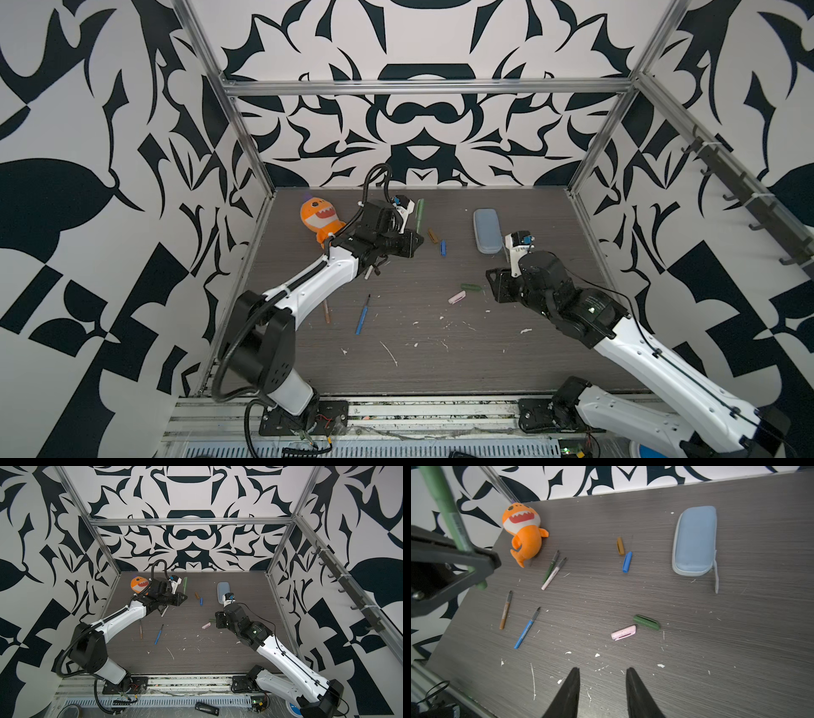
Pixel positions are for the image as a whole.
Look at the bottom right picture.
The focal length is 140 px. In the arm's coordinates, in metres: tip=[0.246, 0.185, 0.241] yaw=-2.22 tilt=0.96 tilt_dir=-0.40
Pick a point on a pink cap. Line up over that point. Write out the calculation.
Pink cap: pixel (624, 632)
Where the gripper would land: (639, 668)
Offset right in the picture ~ -0.025 m
Offset up in the picture ~ 0.068 m
Picture right, in the arm's axes = (cos(yaw), sin(yaw)) = (cos(-2.22), sin(-2.22)) = (-0.605, -0.797)
Picture up, in the arm's axes = (-sin(yaw), cos(yaw)) = (0.797, -0.605)
Move = offset right * picture right + offset up * picture up = -0.025 * (-0.605, -0.797) + 0.068 * (0.797, -0.605) = (0.069, -0.021) m
New position = tip + move = (0.246, 0.185) + (0.069, -0.021) = (0.315, 0.164) m
Distance to move = sqrt(0.069**2 + (-0.021)**2) = 0.072 m
Lined up before the move (within 0.02 m)? 0.072 >= 0.02, so no
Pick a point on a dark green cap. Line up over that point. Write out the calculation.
Dark green cap: pixel (646, 622)
Where the gripper would land: (639, 668)
Offset right in the picture ~ 0.027 m
Offset up in the picture ~ 0.085 m
Picture right, in the arm's axes = (cos(yaw), sin(yaw)) = (cos(-2.22), sin(-2.22)) = (-0.605, -0.797)
Picture up, in the arm's axes = (-sin(yaw), cos(yaw)) = (0.797, -0.605)
Move = offset right * picture right + offset up * picture up = 0.027 * (-0.605, -0.797) + 0.085 * (0.797, -0.605) = (0.051, -0.073) m
New position = tip + move = (0.246, 0.185) + (0.051, -0.073) = (0.297, 0.112) m
Distance to move = sqrt(0.051**2 + (-0.073)**2) = 0.089 m
Lined up before the move (within 0.02 m)? 0.089 >= 0.02, so no
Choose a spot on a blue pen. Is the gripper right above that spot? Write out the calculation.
Blue pen: pixel (528, 628)
Where the gripper would land: (639, 668)
Offset right in the picture ~ -0.298 m
Offset up in the picture ~ 0.097 m
Picture right, in the arm's axes = (cos(yaw), sin(yaw)) = (cos(-2.22), sin(-2.22)) = (-0.605, -0.797)
Picture up, in the arm's axes = (-sin(yaw), cos(yaw)) = (0.797, -0.605)
Move = offset right * picture right + offset up * picture up = -0.298 * (-0.605, -0.797) + 0.097 * (0.797, -0.605) = (0.258, 0.179) m
New position = tip + move = (0.246, 0.185) + (0.258, 0.179) = (0.504, 0.364) m
Distance to move = sqrt(0.258**2 + 0.179**2) = 0.314 m
Lined up (within 0.02 m)? 0.314 >= 0.02, so no
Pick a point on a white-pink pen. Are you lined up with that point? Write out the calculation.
White-pink pen: pixel (553, 573)
Where the gripper would land: (639, 668)
Offset right in the picture ~ -0.234 m
Offset up in the picture ~ 0.253 m
Picture right, in the arm's axes = (cos(yaw), sin(yaw)) = (cos(-2.22), sin(-2.22)) = (-0.605, -0.797)
Picture up, in the arm's axes = (-sin(yaw), cos(yaw)) = (0.797, -0.605)
Move = offset right * picture right + offset up * picture up = -0.234 * (-0.605, -0.797) + 0.253 * (0.797, -0.605) = (0.343, 0.033) m
New position = tip + move = (0.246, 0.185) + (0.343, 0.033) = (0.589, 0.218) m
Distance to move = sqrt(0.343**2 + 0.033**2) = 0.345 m
Lined up (within 0.02 m)? 0.345 >= 0.02, so no
